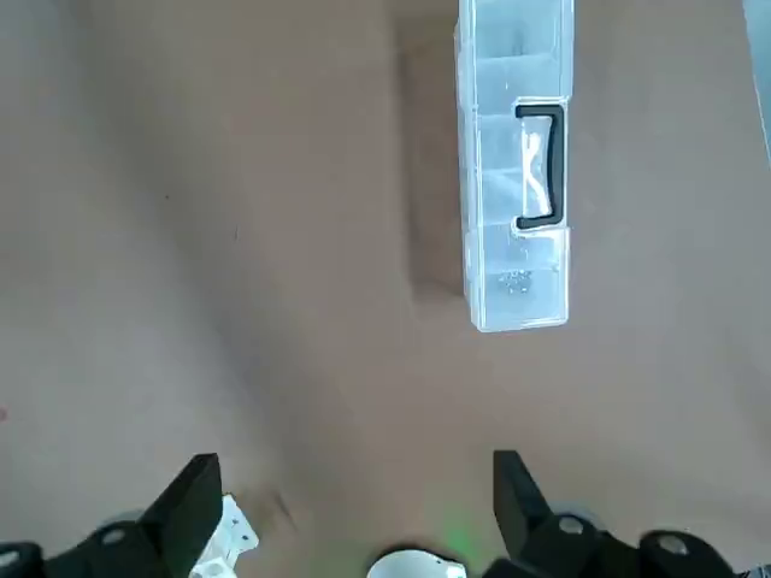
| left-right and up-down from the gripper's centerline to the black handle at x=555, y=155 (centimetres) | 18.3 to the right; 15.6 up |
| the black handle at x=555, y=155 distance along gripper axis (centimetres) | 34.9 |
